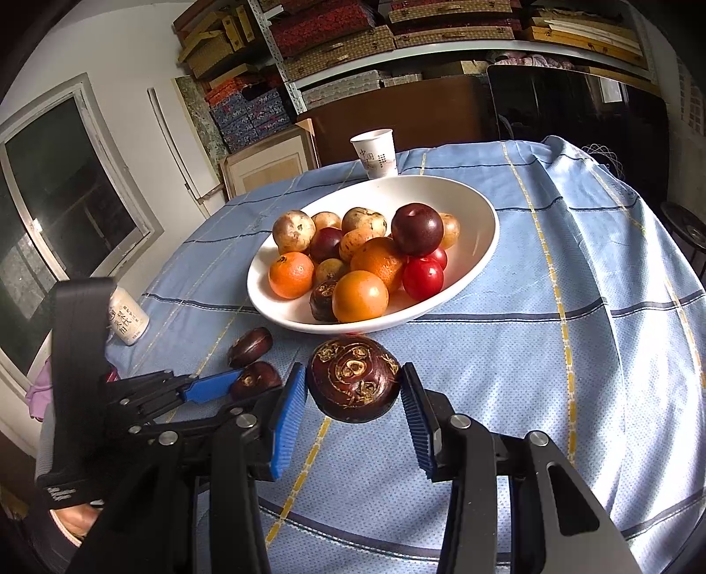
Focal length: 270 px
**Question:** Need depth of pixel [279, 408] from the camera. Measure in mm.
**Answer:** 82 mm

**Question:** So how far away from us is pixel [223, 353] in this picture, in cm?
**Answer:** 24.8 cm

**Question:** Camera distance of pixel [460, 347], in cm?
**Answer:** 17.8 cm

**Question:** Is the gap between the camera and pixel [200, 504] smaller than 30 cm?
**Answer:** Yes

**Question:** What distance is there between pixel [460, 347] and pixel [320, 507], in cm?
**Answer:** 14.0 cm

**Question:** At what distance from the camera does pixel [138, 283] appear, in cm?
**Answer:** 103.8 cm

